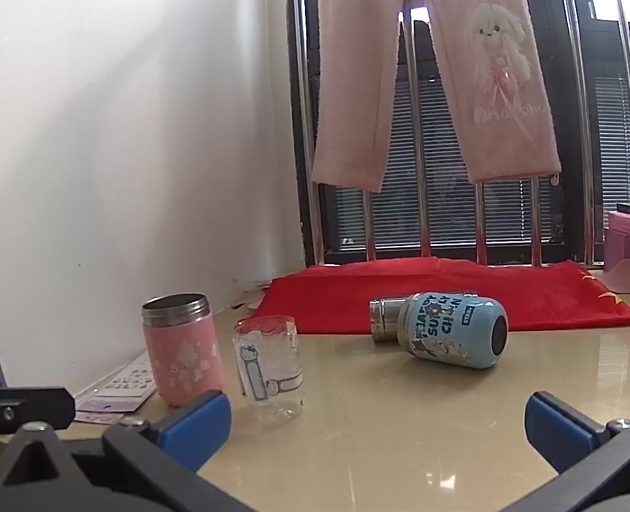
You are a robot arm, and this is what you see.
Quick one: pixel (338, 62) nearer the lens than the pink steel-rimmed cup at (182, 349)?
No

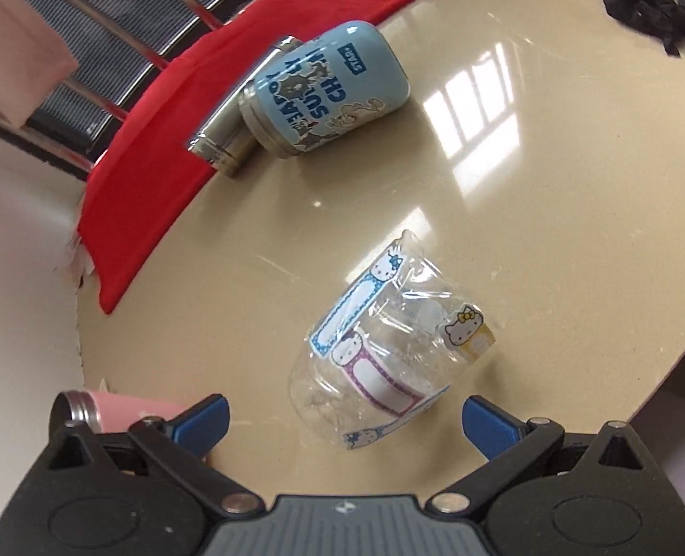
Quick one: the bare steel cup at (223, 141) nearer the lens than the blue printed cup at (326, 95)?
No

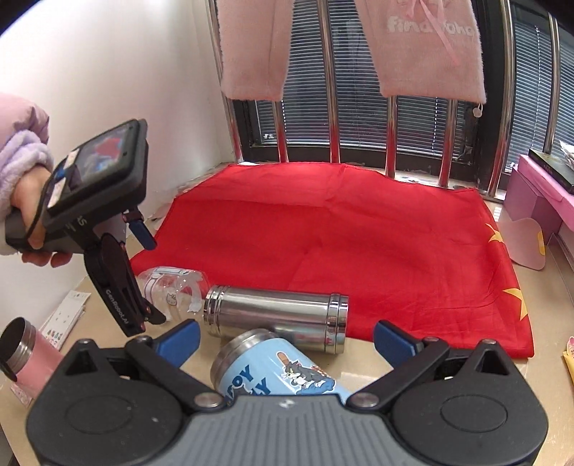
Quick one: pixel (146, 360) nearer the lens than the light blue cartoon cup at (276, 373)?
Yes

